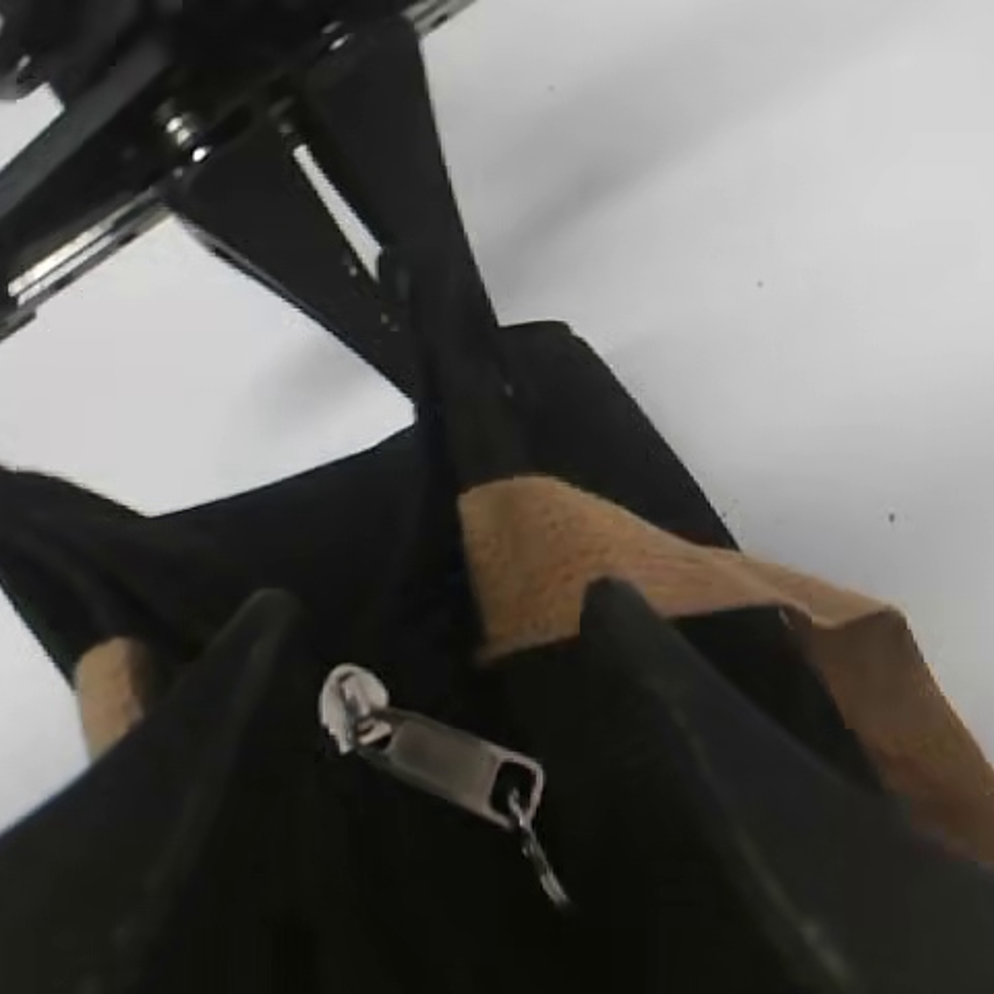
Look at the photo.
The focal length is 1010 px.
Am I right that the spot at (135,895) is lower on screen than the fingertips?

Yes.

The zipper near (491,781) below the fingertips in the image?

Yes.

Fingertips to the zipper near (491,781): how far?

14 mm, roughly.

